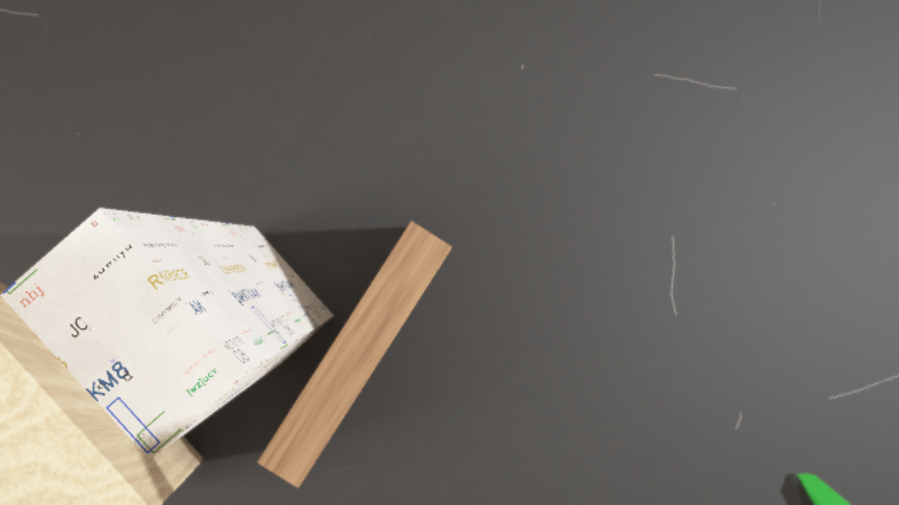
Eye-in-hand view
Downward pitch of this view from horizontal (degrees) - 89°
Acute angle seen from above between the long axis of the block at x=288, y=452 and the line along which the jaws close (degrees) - 55°
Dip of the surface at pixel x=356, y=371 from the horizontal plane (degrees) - 0°
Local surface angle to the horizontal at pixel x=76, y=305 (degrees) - 0°
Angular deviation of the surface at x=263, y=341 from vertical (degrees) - 0°
